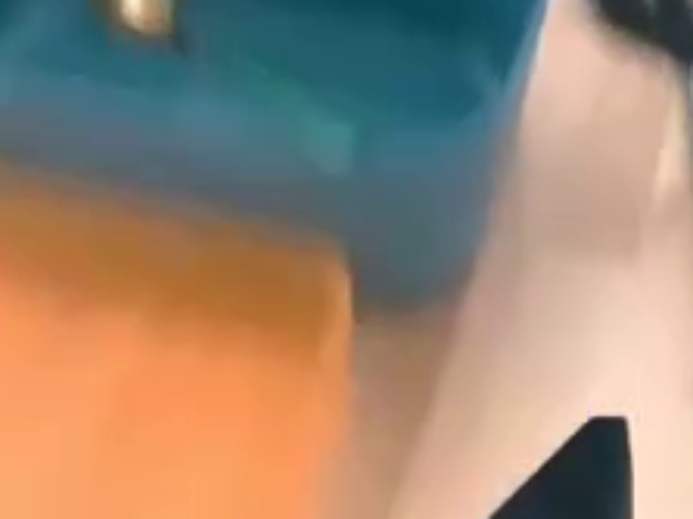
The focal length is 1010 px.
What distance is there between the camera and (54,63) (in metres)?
0.509

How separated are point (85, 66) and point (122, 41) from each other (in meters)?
0.022

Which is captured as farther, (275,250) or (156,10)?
(156,10)

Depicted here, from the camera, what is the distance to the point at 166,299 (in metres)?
0.420

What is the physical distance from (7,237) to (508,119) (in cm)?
19.8

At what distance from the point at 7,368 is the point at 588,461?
1.197 feet

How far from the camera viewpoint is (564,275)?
422mm

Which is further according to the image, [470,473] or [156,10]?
[156,10]

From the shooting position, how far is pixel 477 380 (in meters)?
0.398

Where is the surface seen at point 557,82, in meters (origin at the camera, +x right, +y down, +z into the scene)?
(0.103, -0.087, 0.486)

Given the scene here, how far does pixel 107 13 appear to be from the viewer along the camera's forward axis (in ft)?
1.718

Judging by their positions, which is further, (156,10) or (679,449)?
(156,10)

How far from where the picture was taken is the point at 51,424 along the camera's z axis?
40.8 cm

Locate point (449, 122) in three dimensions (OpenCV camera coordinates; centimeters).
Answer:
(4.9, -6.4, 47.6)

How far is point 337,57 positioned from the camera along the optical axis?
50.3cm

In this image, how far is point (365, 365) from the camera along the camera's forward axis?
1.336ft

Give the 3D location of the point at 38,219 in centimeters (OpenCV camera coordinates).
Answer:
(-10.7, -1.4, 40.3)

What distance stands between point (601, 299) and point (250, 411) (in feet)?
0.483

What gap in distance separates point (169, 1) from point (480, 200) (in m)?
0.222

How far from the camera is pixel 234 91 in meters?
0.496

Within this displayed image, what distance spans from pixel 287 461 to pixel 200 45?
22.1 centimetres
